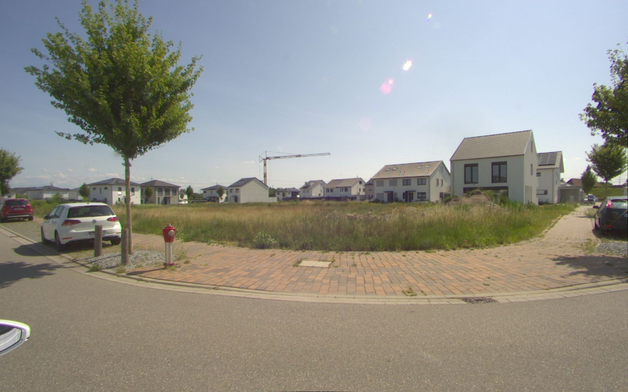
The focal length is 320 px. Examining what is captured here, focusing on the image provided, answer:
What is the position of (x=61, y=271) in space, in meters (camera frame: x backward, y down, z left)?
(-7.32, 1.53, 5.75)

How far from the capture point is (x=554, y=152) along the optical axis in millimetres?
58694

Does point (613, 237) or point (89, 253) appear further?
point (613, 237)

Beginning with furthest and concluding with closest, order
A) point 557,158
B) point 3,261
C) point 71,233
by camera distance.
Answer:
point 557,158, point 71,233, point 3,261

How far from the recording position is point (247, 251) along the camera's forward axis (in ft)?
30.7

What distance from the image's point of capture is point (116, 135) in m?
7.70

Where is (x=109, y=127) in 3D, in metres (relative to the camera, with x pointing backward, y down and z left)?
(-7.99, -1.78, 5.11)

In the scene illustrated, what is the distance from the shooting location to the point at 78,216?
10.1 metres

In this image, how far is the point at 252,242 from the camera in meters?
10.4

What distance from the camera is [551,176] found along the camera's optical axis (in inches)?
2143

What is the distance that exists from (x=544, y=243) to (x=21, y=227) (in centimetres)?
2548

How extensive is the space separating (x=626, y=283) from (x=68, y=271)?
11440 mm

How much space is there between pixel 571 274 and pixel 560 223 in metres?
13.7

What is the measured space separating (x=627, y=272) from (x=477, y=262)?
2.78 meters

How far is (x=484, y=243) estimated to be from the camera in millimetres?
9640

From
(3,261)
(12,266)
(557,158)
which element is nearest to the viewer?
(12,266)

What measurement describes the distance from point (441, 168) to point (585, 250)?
67833 mm

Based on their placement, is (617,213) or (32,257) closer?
(32,257)

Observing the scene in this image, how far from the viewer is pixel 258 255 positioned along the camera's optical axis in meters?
8.70

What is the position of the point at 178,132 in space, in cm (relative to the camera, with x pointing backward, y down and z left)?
(-942, -197, 399)

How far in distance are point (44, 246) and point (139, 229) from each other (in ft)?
12.8

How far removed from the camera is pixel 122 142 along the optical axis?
807 cm
